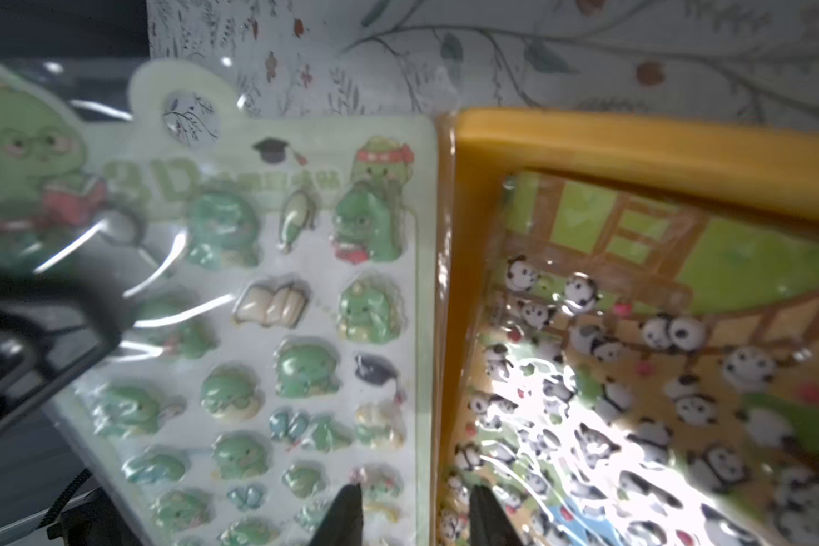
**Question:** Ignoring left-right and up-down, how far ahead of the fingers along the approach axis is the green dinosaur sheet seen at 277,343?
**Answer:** around 0.7 inches

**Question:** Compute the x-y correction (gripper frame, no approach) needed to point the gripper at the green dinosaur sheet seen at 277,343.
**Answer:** 1.5 inches left and 1.3 inches up

